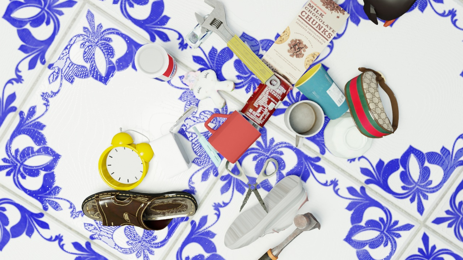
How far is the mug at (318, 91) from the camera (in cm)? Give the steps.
Opposite edges: (305, 72), (340, 116)
Physical size ~ 13.3 cm
Size in pixels = sqrt((340 - 305)**2 + (116 - 72)**2) = 56 px
Focal length ~ 330 px
Depth = focal length * physical size / size in pixels = 330 * 13.3 / 56 = 78.4 cm
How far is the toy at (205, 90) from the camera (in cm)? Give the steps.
Opposite edges: (182, 80), (225, 104)
Physical size ~ 11.7 cm
Size in pixels = sqrt((225 - 182)**2 + (104 - 80)**2) = 49 px
Depth = focal length * physical size / size in pixels = 330 * 11.7 / 49 = 78.8 cm
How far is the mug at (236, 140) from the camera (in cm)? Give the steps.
Opposite edges: (210, 116), (246, 150)
Physical size ~ 11.7 cm
Size in pixels = sqrt((246 - 210)**2 + (150 - 116)**2) = 50 px
Depth = focal length * physical size / size in pixels = 330 * 11.7 / 50 = 77.2 cm
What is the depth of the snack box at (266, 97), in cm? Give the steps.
Opposite edges: (283, 77), (248, 121)
Physical size ~ 13.1 cm
Size in pixels = sqrt((283 - 248)**2 + (121 - 77)**2) = 56 px
Depth = focal length * physical size / size in pixels = 330 * 13.1 / 56 = 77.2 cm
